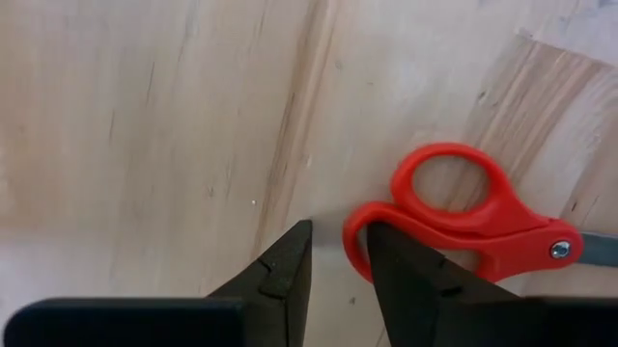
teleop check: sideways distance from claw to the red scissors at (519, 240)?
Right by 5.8 centimetres.
